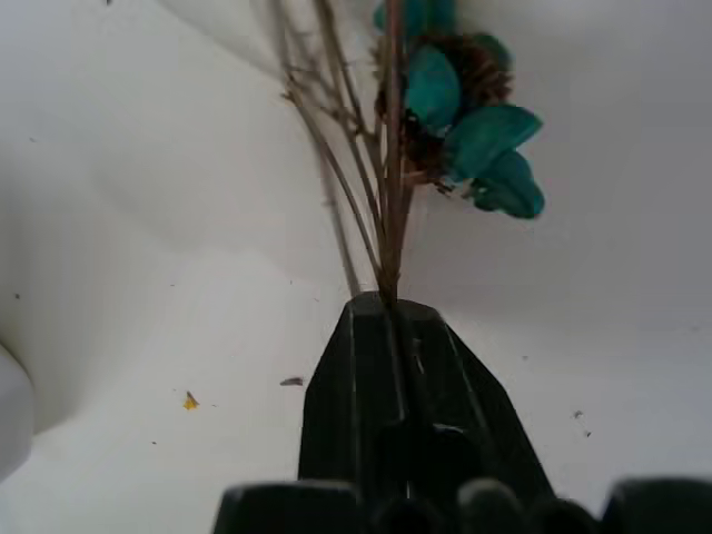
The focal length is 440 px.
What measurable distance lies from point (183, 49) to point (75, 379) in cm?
10.9

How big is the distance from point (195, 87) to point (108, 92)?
0.022 m

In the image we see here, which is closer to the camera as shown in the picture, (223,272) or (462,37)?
(462,37)

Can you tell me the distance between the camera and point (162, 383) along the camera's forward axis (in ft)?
0.456

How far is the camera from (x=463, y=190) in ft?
0.326

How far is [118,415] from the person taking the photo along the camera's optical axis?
0.477ft

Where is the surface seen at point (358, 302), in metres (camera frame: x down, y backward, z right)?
(0.008, -0.095, 0.001)

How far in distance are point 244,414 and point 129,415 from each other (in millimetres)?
40

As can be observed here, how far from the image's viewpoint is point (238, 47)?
0.097 m

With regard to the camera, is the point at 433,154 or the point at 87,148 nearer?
the point at 433,154

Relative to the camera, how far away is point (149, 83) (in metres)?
0.102

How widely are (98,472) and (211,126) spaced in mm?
133

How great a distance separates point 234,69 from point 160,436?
120 millimetres

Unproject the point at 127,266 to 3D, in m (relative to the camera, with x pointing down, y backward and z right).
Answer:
(0.000, -0.124, -0.064)

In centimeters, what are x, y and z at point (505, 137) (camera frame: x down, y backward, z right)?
(-2.5, -8.5, 3.0)

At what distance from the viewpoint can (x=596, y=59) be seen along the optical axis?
9.1 cm

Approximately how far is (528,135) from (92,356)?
13.9 centimetres

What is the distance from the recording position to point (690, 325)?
11.5 centimetres

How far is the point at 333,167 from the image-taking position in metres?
0.105

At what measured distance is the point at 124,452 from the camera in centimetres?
15.1

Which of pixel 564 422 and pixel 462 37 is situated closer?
pixel 462 37
